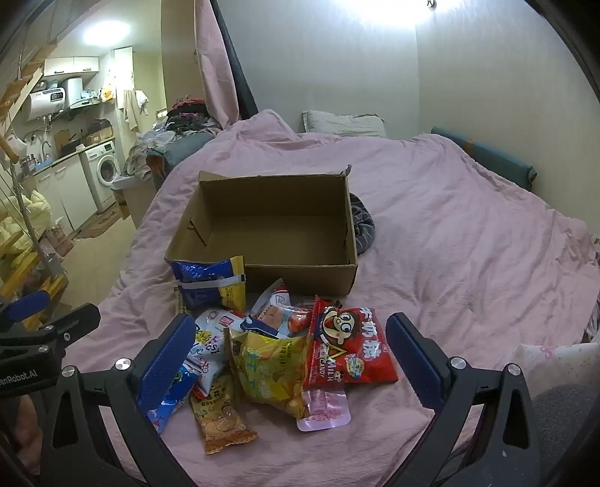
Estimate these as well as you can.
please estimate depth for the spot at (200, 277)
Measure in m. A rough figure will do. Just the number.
0.3

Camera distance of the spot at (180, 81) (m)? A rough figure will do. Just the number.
1.2

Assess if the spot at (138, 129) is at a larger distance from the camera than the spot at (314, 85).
Yes

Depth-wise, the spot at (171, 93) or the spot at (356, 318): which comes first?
spot at (356, 318)

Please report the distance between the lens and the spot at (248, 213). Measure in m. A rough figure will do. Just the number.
0.5

